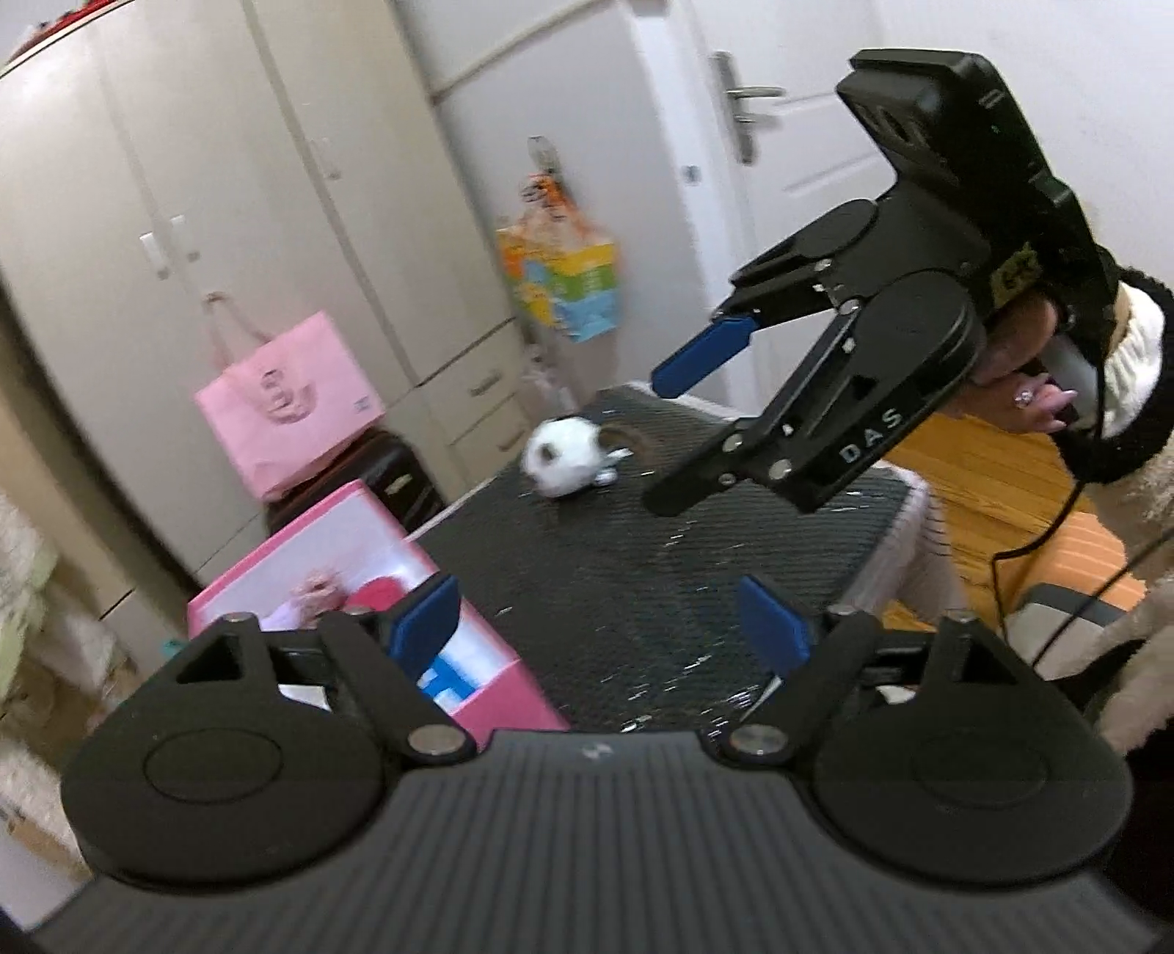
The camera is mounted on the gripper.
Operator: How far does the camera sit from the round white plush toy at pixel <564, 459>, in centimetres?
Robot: About 49.4 centimetres
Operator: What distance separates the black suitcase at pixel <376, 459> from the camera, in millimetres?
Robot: About 1020 millimetres
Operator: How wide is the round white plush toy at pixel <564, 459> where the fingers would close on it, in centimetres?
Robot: About 7.6 centimetres
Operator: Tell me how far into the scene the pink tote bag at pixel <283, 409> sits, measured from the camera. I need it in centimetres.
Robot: About 93.5 centimetres
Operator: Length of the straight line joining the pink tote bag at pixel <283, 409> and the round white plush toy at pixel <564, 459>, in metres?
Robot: About 0.727 metres
